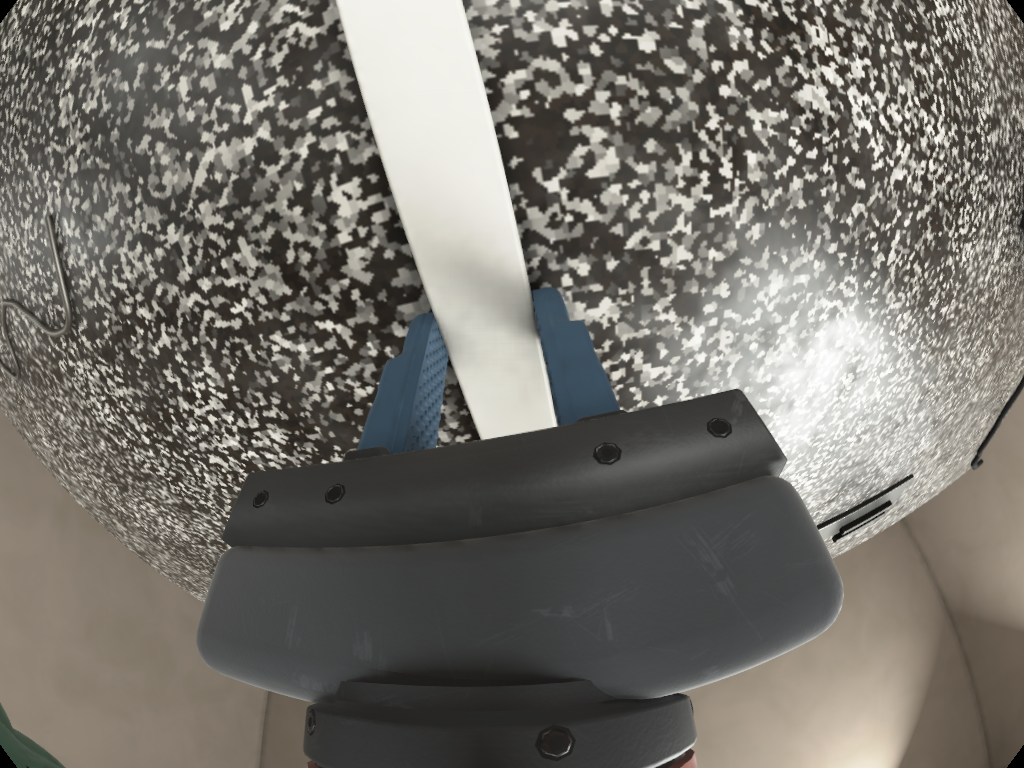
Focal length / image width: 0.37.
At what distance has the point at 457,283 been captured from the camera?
0.132 m

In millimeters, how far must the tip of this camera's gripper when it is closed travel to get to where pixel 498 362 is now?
17

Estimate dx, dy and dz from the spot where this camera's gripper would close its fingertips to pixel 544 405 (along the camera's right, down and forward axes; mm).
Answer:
(24, 35, 20)

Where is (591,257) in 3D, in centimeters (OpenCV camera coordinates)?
(3.1, -4.9, 14.0)

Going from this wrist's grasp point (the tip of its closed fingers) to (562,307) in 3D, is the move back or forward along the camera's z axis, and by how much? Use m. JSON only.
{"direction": "back", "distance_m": 0.023}

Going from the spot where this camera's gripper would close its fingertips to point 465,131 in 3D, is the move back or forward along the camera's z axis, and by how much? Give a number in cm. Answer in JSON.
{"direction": "back", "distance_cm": 5.2}

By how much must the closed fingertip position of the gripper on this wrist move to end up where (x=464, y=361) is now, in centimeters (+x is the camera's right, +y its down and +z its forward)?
(-1.0, 1.6, 0.3)

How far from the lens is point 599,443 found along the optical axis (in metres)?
0.062

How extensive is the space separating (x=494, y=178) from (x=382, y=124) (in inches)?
1.62

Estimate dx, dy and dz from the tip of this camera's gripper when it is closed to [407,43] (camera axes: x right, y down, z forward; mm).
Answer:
(-22, -78, -72)

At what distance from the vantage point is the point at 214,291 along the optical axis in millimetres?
134

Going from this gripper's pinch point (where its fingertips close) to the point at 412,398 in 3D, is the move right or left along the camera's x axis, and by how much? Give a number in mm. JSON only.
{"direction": "left", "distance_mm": 19}

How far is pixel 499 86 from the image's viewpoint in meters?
0.098

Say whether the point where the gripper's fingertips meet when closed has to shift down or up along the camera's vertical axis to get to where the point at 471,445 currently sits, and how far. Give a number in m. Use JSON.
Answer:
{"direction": "down", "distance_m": 0.036}

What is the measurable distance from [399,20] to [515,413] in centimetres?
16.3

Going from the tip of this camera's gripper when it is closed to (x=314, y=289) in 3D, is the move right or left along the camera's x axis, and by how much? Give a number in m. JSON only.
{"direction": "left", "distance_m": 0.073}

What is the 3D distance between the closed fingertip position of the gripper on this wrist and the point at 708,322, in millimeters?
103

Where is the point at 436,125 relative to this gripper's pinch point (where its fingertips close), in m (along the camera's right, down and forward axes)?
(-0.014, -0.055, -0.054)

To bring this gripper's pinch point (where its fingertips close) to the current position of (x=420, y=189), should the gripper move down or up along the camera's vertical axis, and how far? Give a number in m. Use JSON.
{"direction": "up", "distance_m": 0.038}

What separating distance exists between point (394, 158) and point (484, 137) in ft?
0.097
